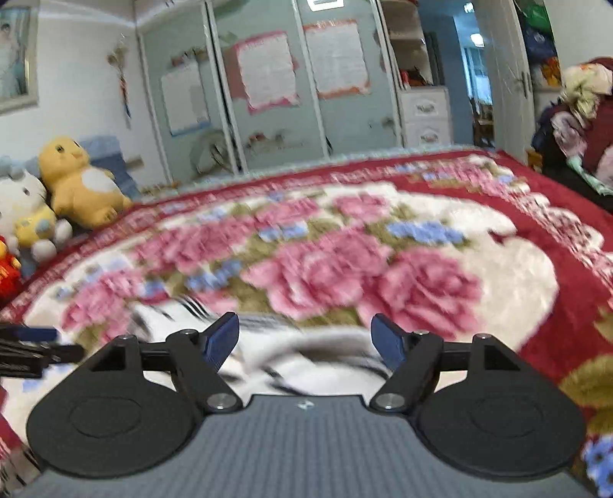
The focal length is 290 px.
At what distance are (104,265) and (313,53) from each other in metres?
2.030

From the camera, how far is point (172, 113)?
2.144 meters

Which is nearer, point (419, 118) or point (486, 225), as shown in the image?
point (486, 225)

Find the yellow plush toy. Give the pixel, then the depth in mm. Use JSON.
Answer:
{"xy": [81, 183], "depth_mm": 1046}

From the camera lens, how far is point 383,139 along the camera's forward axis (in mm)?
2090

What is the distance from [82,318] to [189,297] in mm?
254

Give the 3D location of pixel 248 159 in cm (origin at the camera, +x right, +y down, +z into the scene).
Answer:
(-49.2, -75.6, 229.1)

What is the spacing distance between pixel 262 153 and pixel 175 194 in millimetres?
1232

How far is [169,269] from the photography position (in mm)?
521

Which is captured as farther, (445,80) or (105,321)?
(445,80)

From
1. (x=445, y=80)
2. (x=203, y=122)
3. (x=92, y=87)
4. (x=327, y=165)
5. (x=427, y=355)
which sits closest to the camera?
(x=427, y=355)

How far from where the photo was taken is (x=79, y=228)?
108.5 centimetres

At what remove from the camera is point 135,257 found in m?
0.623

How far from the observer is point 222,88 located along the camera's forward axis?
78.95 inches

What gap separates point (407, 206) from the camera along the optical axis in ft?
1.825

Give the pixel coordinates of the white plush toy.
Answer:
(26,215)

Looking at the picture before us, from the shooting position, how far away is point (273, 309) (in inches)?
14.17

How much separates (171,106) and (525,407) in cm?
274.8

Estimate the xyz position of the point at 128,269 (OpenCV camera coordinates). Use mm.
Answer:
(-409, 45, 561)
